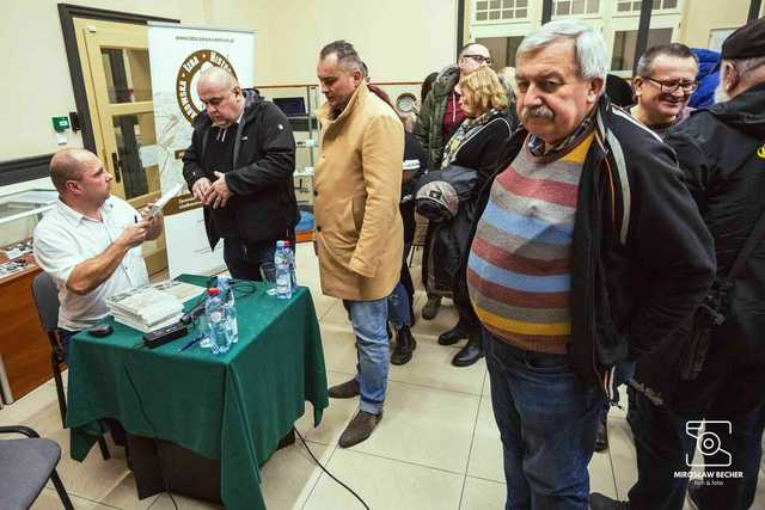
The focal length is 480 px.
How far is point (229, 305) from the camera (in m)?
1.586
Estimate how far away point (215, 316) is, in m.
1.523
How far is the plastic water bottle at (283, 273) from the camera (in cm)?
183.9
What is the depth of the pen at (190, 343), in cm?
156.9
